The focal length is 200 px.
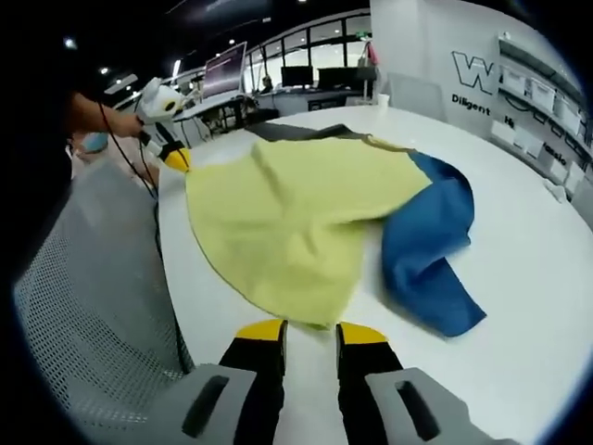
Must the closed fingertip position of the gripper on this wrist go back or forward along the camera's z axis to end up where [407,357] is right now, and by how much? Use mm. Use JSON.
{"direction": "back", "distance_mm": 24}

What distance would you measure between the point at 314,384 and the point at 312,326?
0.04 m

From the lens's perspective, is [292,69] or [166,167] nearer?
[166,167]

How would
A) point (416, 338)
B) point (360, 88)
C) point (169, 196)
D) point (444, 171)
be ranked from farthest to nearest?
point (360, 88)
point (169, 196)
point (444, 171)
point (416, 338)

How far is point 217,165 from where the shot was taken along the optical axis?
0.36m

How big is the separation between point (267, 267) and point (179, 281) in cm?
9.7

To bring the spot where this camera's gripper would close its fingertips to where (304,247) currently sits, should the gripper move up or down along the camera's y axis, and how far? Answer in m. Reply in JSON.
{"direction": "up", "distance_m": 0.042}

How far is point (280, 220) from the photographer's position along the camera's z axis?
0.703 ft

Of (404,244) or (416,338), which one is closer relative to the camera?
(416,338)

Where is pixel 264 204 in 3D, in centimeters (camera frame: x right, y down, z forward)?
(-5.3, -3.5, 24.0)

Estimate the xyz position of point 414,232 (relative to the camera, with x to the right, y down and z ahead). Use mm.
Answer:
(98, 0, 160)

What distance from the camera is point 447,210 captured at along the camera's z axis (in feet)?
0.60

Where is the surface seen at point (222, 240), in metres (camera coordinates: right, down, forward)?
(-0.092, 0.009, 0.199)

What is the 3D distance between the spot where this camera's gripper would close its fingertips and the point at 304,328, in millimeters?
19

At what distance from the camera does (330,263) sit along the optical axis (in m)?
0.16

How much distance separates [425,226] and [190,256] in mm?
246

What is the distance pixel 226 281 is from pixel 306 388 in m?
0.11

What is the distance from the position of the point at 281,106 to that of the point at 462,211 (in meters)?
2.62

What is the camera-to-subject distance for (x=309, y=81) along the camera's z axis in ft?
7.86

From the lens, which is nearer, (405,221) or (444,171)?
(405,221)

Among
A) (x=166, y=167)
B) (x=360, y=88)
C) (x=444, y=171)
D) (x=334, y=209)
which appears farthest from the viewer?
(x=360, y=88)

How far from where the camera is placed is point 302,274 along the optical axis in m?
0.16

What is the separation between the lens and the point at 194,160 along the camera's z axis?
421 mm

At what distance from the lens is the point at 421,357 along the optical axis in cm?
10.0

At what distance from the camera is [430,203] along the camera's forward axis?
18.5 cm

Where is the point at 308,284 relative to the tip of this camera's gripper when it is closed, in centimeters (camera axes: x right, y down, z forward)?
(-1.1, -1.5, 2.3)

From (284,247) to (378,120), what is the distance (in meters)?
0.63
